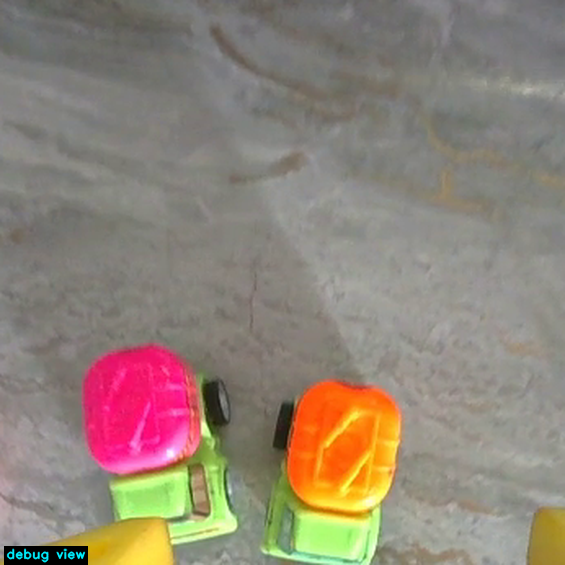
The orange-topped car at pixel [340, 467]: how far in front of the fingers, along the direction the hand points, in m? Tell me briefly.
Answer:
Approximately 0.045 metres.
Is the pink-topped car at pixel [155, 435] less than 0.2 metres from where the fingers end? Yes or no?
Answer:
yes
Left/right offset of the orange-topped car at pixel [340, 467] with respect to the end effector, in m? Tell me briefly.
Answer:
0.002 metres left, approximately.
